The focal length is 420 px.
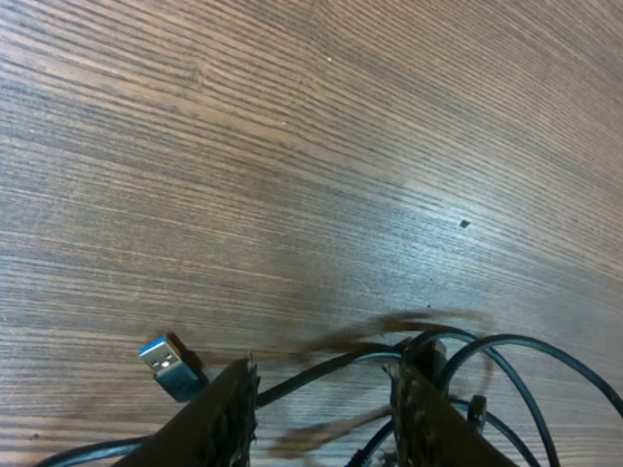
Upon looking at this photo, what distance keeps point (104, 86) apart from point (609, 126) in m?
0.276

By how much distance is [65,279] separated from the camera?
0.157m

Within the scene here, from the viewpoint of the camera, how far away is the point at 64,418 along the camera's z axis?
168mm

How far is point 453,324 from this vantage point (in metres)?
0.239

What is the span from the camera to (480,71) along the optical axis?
20.5 centimetres

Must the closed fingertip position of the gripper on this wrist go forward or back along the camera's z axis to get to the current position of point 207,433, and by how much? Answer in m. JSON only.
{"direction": "back", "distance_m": 0.031}

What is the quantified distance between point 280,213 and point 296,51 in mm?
66

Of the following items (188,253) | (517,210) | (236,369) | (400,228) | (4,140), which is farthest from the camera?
(517,210)

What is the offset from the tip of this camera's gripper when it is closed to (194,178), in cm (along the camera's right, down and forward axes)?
(-4.8, -5.5, 7.0)

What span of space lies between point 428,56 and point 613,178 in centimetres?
16.6

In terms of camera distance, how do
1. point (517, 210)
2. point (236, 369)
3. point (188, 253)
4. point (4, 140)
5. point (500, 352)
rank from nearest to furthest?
point (236, 369) → point (4, 140) → point (188, 253) → point (517, 210) → point (500, 352)

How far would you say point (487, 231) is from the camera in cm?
23.2

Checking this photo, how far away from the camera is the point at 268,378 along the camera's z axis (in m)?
0.200

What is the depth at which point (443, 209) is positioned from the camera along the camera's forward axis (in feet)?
0.708

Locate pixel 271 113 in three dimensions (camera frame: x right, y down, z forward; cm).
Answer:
(-1.6, -4.8, 17.1)

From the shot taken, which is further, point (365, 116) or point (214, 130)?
point (365, 116)

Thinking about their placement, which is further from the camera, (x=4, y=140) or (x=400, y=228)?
(x=400, y=228)

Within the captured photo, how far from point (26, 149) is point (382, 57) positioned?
0.462 feet

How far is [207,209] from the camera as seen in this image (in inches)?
6.69

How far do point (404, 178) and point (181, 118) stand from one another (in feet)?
0.342

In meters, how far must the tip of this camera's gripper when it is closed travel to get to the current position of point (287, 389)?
0.115

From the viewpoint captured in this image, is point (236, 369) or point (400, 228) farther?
point (400, 228)

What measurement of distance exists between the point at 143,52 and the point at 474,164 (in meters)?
0.161

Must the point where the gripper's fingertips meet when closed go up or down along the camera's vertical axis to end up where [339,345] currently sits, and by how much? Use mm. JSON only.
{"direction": "down", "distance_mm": 22}

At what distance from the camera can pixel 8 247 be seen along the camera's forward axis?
0.148 meters

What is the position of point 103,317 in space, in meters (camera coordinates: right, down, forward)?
(-0.080, 0.032, 0.165)

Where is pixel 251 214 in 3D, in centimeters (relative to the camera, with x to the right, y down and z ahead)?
(-2.5, -0.8, 17.8)
